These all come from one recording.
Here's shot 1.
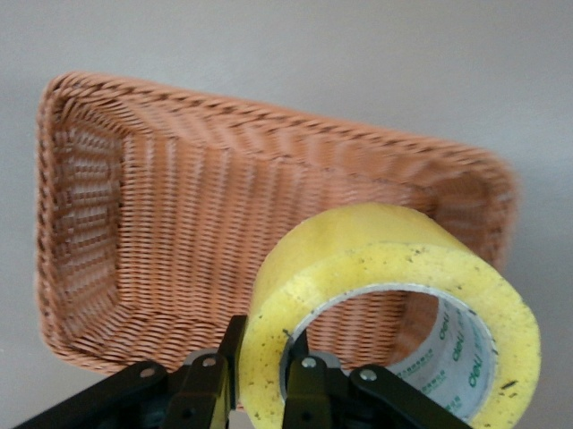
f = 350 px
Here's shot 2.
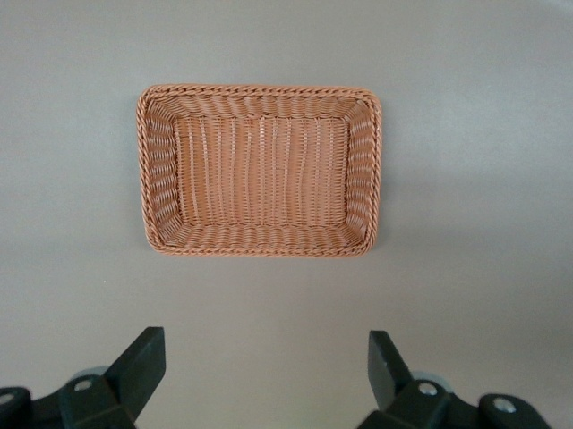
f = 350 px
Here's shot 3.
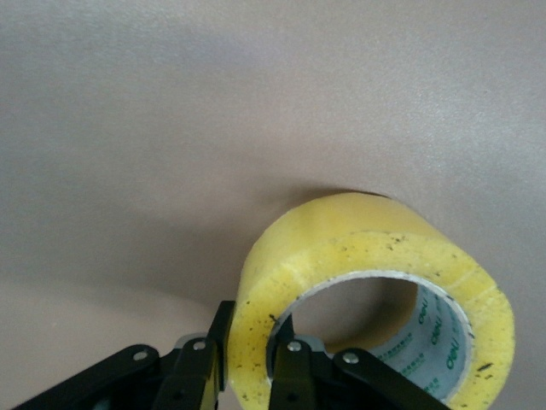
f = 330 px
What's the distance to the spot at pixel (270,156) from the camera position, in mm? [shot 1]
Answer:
293mm
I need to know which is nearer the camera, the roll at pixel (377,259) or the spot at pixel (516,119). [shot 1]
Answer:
the roll at pixel (377,259)
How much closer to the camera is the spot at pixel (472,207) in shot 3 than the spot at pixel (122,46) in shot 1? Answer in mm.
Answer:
136mm
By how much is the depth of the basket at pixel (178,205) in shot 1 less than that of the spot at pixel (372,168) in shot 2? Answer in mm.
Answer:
182mm
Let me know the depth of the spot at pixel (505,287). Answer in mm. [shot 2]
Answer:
605mm
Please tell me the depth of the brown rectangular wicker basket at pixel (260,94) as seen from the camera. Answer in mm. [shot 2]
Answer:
481mm
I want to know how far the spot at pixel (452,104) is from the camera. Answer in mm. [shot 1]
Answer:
276mm
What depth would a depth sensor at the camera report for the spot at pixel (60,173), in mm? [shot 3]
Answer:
154mm
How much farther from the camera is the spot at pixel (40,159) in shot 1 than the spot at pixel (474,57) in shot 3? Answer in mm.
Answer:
120mm
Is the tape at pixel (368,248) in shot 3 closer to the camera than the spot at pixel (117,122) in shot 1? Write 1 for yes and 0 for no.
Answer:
1
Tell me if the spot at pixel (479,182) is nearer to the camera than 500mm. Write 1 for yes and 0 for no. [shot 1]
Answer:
1
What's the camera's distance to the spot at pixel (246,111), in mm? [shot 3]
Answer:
145mm
